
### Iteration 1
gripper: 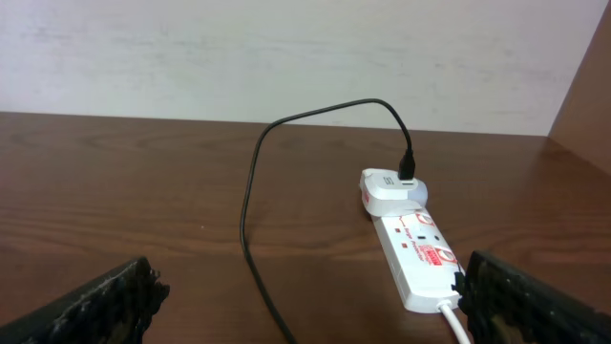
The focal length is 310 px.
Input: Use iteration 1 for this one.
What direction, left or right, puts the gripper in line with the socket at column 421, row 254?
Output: Right.

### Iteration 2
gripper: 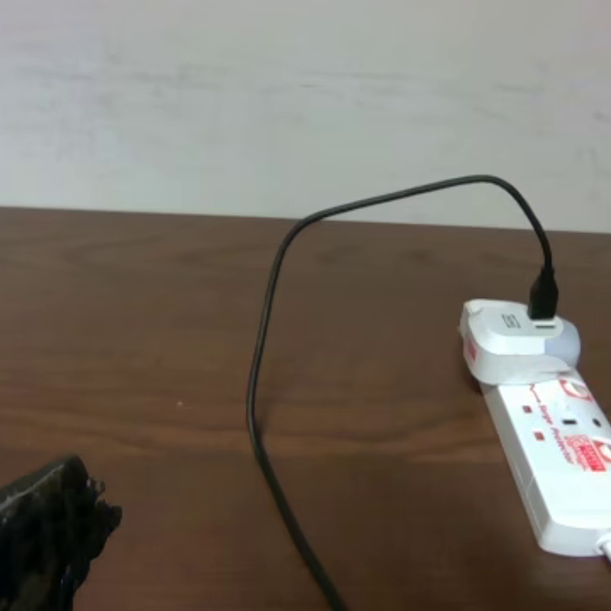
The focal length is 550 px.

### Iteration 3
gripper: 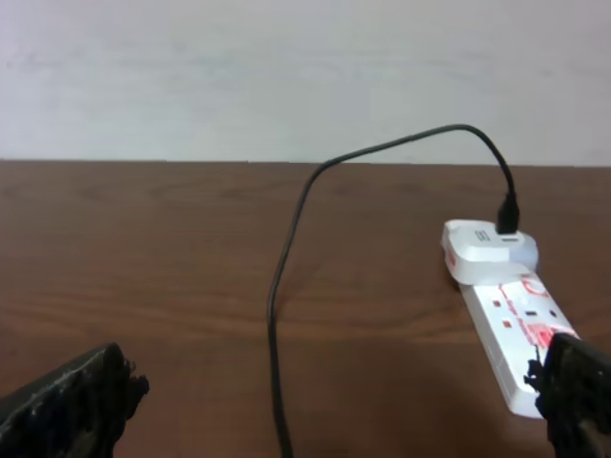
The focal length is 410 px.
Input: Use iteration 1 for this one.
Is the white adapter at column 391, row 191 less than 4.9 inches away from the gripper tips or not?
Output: No.
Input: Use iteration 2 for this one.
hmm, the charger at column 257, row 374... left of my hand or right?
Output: Left.
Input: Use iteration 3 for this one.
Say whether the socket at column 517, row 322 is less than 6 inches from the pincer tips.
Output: No.
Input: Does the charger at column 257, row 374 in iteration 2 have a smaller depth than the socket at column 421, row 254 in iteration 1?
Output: No.
